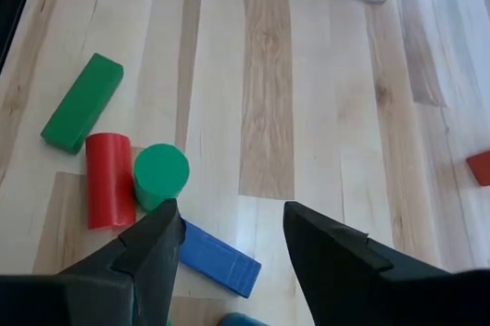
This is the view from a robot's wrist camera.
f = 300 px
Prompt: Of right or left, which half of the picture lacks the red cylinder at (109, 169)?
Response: Right

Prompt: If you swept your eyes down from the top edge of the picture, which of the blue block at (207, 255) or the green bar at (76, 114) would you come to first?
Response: The green bar

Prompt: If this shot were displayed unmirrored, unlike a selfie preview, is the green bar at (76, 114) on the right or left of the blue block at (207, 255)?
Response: Left

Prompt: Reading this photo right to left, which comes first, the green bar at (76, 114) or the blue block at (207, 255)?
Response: The blue block

